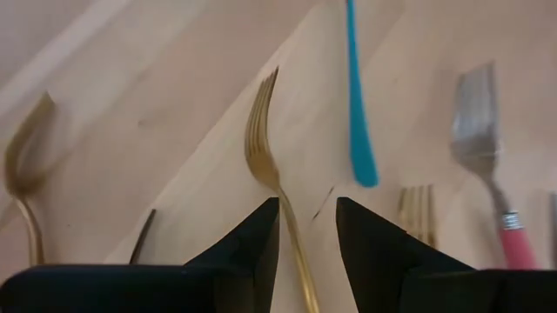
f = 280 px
Measured sideways from the fingers, the position of the red-handled fork @ (487, 165) is 109 millimeters right.
In the gripper's forward direction, the gap from the tips to the gold spoon @ (24, 156) measures 33 millimeters.
The straight-line distance between the gripper tips and the teal handle @ (357, 113) is 83 millimeters.
To bring the tool in line with the gold spoon @ (24, 156), nudge it left.
